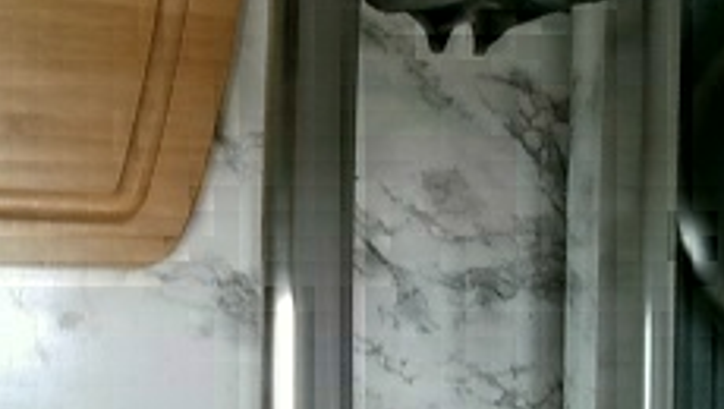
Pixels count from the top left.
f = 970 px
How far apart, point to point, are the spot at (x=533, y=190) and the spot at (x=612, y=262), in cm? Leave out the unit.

4.4

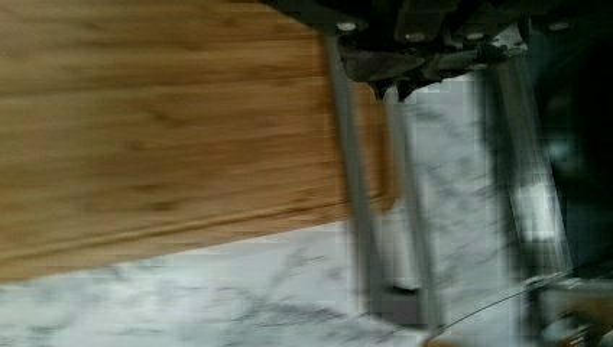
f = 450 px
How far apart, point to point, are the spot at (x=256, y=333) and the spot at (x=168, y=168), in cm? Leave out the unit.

15.3

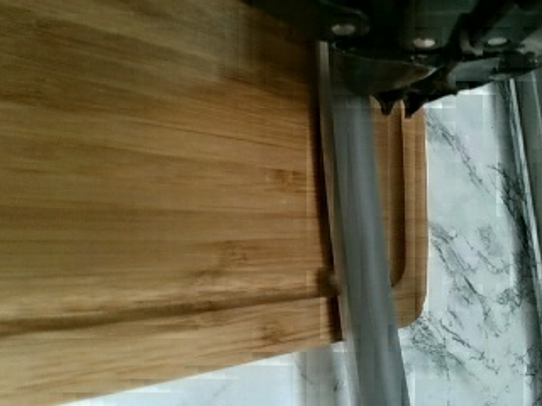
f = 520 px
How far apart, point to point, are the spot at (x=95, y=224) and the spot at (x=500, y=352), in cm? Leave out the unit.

22.6

